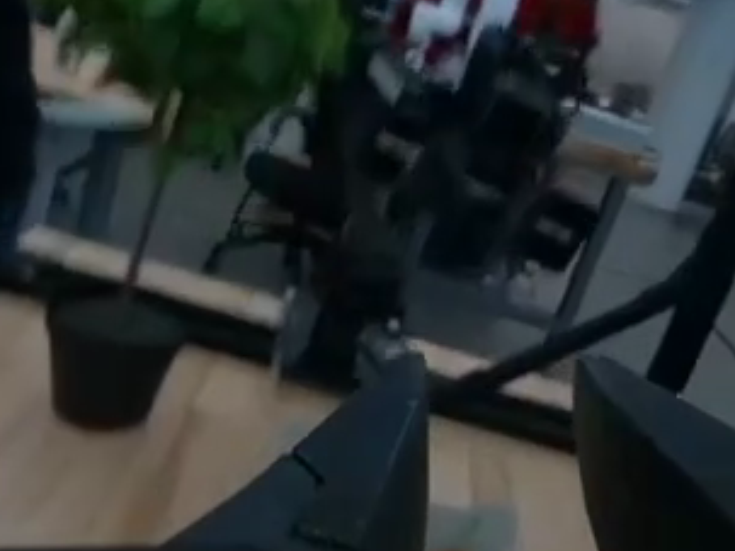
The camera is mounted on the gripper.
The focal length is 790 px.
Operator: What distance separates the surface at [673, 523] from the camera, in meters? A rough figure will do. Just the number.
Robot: 0.07
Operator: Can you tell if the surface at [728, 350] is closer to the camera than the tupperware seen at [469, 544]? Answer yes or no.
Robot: No
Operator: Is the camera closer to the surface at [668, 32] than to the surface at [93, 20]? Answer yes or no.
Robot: No
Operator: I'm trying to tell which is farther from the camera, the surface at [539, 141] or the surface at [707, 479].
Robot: surface at [539, 141]
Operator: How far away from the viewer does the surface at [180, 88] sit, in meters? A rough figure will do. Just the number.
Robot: 0.59
